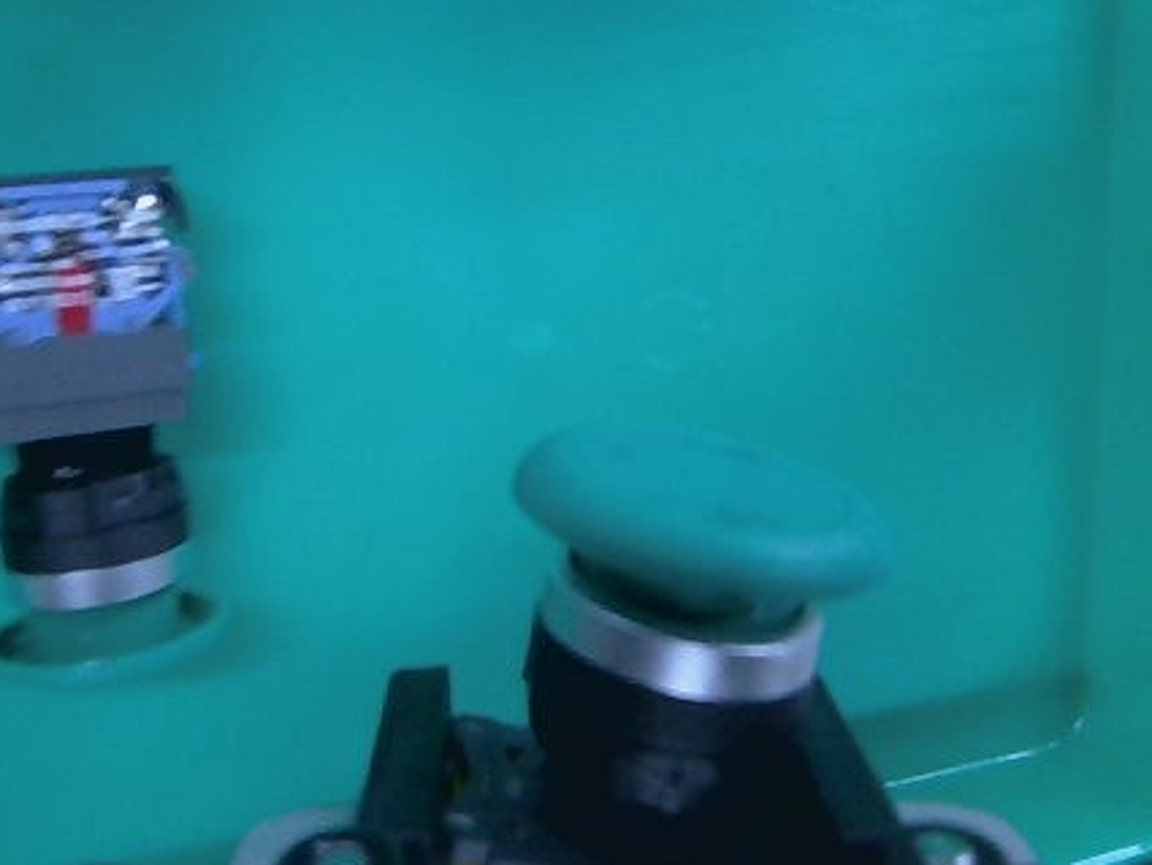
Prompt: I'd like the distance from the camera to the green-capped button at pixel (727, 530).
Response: 0.127 m

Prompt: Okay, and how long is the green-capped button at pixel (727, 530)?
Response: 0.041 m

